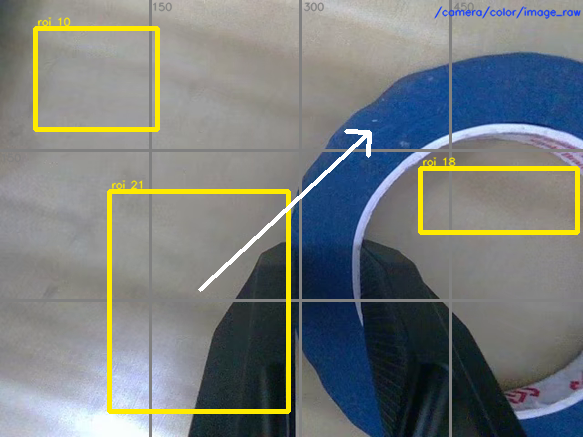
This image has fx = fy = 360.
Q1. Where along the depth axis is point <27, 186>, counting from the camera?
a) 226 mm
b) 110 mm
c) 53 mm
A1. b

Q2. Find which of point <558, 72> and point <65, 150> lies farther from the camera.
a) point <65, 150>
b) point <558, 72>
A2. a

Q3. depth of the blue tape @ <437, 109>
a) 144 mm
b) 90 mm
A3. b

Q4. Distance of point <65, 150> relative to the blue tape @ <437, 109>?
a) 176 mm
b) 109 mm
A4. b

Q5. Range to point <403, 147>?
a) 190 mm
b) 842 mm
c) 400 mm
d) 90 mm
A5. d

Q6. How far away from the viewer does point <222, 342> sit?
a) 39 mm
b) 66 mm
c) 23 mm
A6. b

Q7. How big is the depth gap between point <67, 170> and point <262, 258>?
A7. 24 mm

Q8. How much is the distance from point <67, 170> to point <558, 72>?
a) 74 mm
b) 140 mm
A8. b

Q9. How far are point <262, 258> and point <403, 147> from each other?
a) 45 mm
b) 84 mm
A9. a

